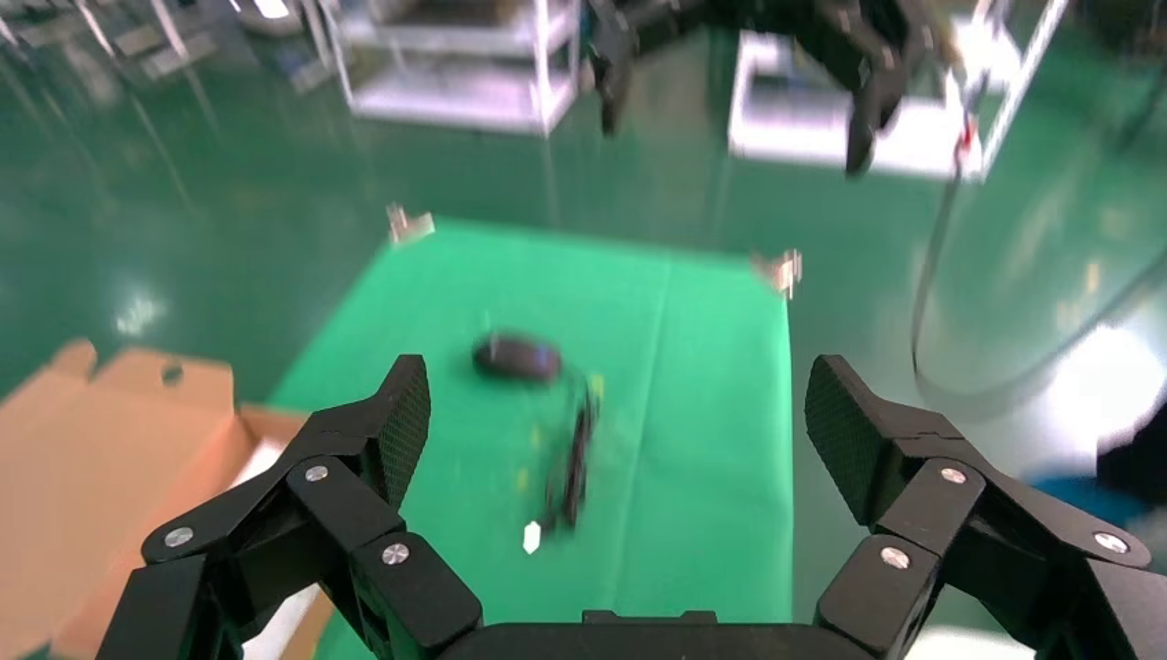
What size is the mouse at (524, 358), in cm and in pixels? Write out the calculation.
Actual size ≈ 10.3 cm
Opposite edges: (473, 349), (562, 366)
Size in the image = sqrt((562 - 473)^2 + (366 - 349)^2) = 91 px
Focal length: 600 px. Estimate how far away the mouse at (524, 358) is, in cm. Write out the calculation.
Distance = focal length * actual size / size in the image = 600 * 10.3 / 91 = 67.9 cm
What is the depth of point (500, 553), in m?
0.543
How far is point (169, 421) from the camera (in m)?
0.585
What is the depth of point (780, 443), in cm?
62.3
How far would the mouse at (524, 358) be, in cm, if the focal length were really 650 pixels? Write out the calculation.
Distance = focal length * actual size / size in the image = 650 * 10.3 / 91 = 73.6 cm
